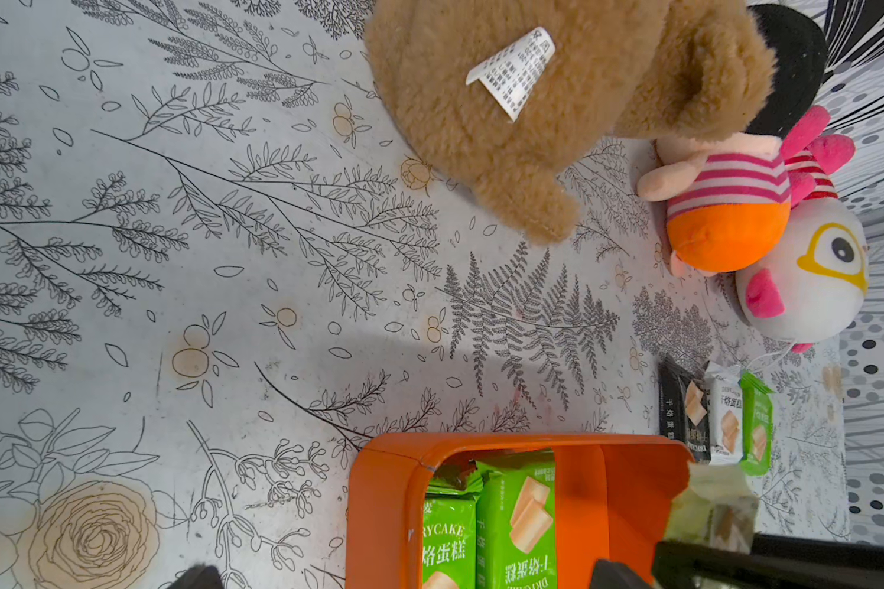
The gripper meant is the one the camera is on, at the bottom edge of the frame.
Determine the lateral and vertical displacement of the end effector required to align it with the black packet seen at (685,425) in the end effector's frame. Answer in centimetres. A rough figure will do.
21cm right / 9cm down.
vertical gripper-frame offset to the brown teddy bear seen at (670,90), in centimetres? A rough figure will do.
11cm up.
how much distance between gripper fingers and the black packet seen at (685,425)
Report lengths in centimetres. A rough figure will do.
30cm.
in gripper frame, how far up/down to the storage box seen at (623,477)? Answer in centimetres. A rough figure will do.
9cm down.
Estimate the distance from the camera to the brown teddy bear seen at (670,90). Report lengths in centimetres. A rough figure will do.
23cm.
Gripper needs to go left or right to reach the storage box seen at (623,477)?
Right.
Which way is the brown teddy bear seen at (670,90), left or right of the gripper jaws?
Right.
